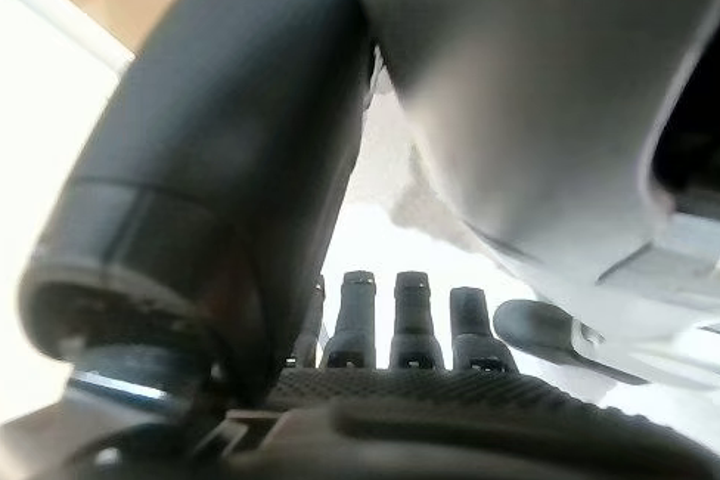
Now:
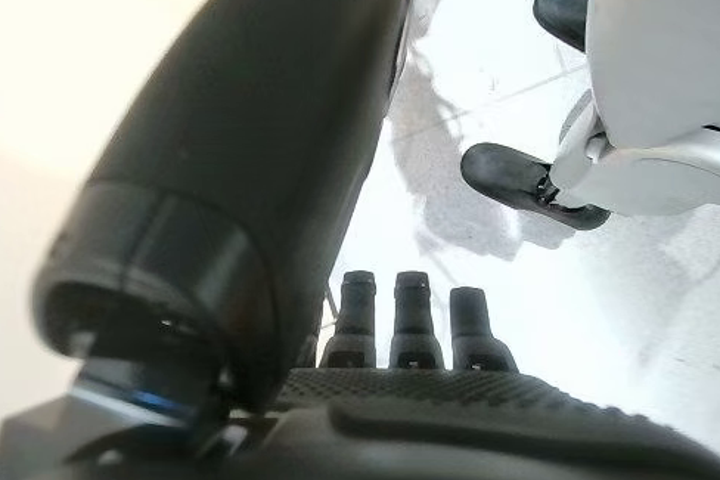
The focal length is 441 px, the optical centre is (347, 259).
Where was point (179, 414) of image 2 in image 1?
on the gripper
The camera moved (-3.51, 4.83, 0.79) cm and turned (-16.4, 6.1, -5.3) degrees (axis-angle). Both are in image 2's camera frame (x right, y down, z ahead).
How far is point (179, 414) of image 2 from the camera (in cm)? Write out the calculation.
In image 1: it moves with the camera, so can't triangulate
Estimated depth ~ 5.7 cm
